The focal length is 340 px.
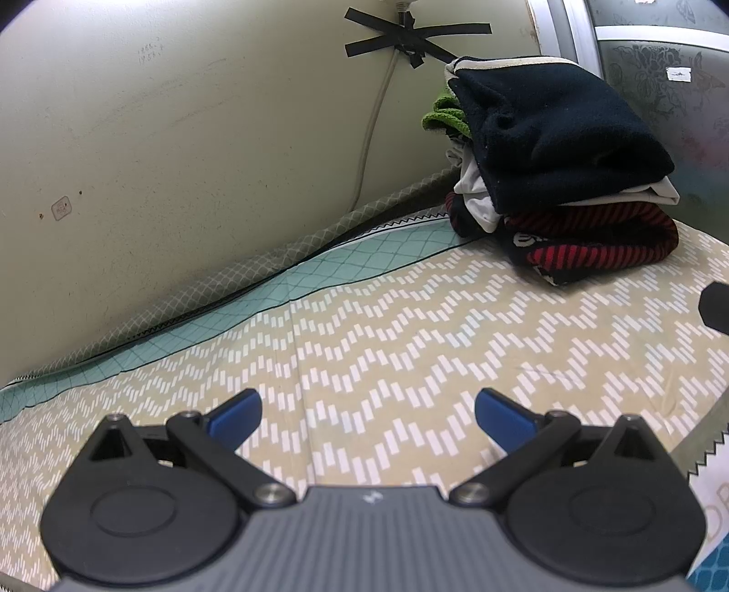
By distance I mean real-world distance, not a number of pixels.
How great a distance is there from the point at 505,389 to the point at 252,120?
376 millimetres

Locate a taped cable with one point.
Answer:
(377, 109)

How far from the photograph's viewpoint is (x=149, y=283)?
1.221 feet

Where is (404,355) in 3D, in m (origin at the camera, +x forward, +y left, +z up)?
(0.220, -0.021, -0.029)

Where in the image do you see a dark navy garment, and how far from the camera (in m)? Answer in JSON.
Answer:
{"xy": [556, 132], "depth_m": 0.215}

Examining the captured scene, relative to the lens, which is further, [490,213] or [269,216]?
[269,216]

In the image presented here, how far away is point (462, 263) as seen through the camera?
0.30m

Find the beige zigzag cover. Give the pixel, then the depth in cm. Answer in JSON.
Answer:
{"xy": [387, 346], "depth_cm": 23.1}

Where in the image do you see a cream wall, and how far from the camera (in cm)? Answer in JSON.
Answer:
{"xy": [182, 137], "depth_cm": 31.1}

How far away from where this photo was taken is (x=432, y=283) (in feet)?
0.94

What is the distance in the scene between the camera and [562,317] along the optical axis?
0.674 feet

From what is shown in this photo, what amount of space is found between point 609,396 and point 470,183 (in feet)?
0.72

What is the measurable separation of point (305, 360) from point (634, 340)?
0.23 metres

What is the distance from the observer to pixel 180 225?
35.9 cm

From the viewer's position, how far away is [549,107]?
0.24m

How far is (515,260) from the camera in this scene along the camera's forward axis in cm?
26.5

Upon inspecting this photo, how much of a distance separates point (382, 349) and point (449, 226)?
199 mm

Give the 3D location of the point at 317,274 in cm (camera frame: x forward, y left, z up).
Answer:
(35.1, 5.7, 3.8)

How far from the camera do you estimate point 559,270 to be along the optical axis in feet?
0.73

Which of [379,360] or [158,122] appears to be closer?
[379,360]

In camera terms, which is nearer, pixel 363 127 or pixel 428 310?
pixel 428 310
